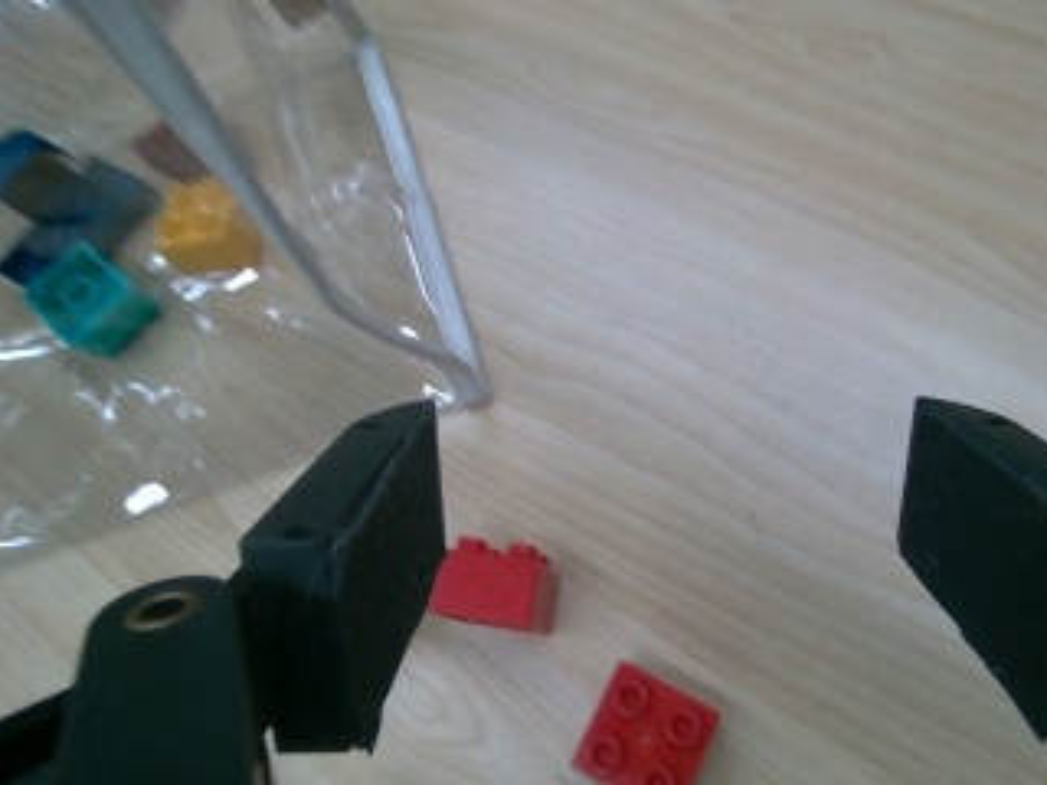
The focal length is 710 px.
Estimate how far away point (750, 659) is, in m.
0.21
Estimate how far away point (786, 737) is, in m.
0.21
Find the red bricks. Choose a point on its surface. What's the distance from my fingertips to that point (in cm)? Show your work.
Where the fingertips would meet: pixel (667, 434), depth ~ 11.2 cm
Red bricks: pixel (495, 583), depth ~ 20.3 cm
Ahead = object depth - fingertip depth = 20.3 - 11.2 = 9.1 cm
Right of the fingertips ~ -4.2 cm
Down from the fingertips ~ 4.8 cm
Straight-line distance = sqrt(ahead**2 + right**2 + down**2) = sqrt(9.1**2 + (-4.2)**2 + 4.8**2) = 11.1 cm
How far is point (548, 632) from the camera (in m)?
0.22
